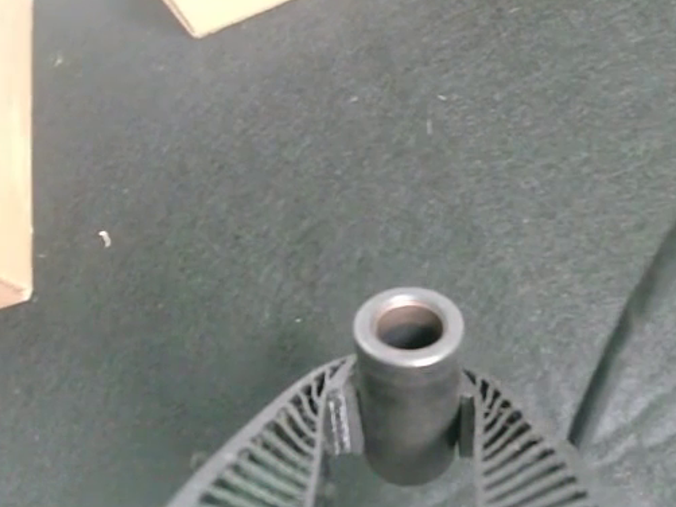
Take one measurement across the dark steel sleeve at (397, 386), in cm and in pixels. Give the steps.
Actual span ≈ 1.9 cm
Opposite edges: (358, 386), (459, 386)
Span in pixels = 459 − 358 = 101 px
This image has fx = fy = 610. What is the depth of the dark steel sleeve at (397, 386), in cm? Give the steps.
Distance from the camera = focal length × actual span ÷ span in pixels = 610 × 1.9 ÷ 101 = 11.5 cm
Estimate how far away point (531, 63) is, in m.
0.20
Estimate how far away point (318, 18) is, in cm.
22.7
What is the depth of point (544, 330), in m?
0.17
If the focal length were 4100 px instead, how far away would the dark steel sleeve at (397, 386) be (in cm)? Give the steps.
Distance from the camera = focal length × actual span ÷ span in pixels = 4100 × 1.9 ÷ 101 = 77.1 cm
